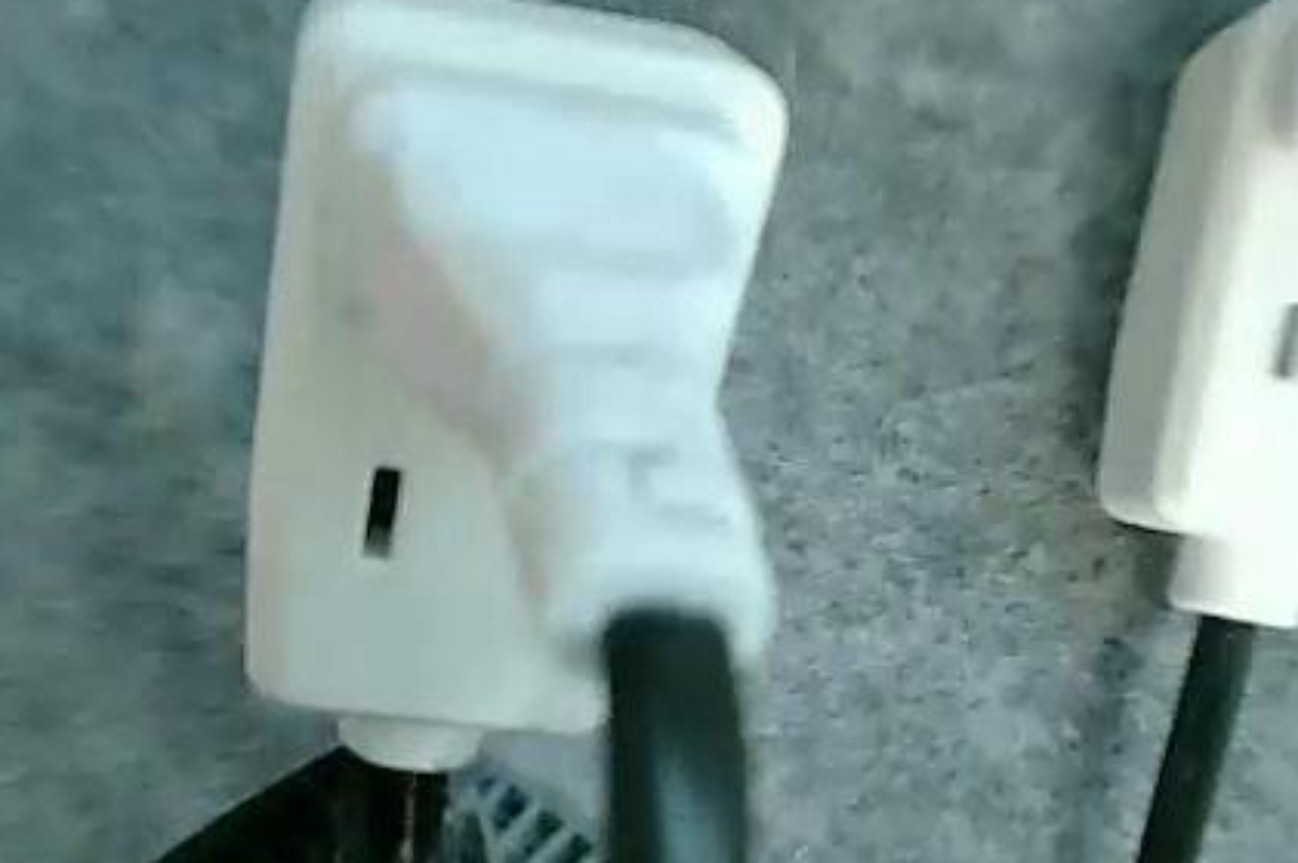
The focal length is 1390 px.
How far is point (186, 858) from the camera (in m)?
0.112
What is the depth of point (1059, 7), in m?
0.145
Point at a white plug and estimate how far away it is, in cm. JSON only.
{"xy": [1281, 362], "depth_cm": 13.5}
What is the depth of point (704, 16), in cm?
15.3
